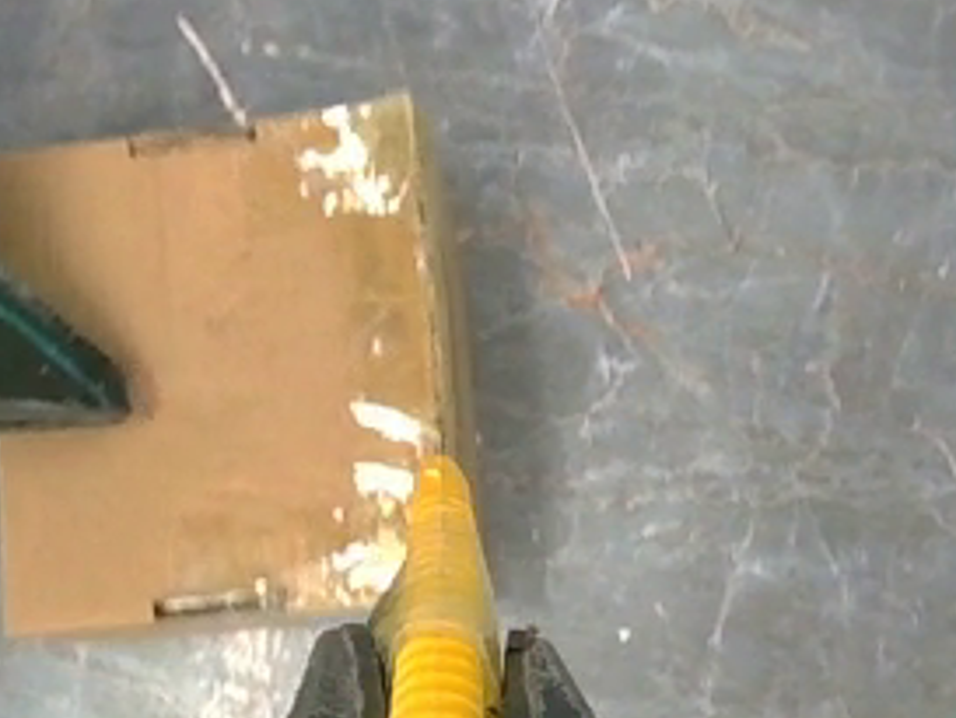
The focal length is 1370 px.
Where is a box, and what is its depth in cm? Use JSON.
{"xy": [260, 274], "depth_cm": 29.9}
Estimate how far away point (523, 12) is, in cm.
36.6
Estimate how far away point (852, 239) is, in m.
0.351
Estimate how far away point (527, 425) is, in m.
0.356
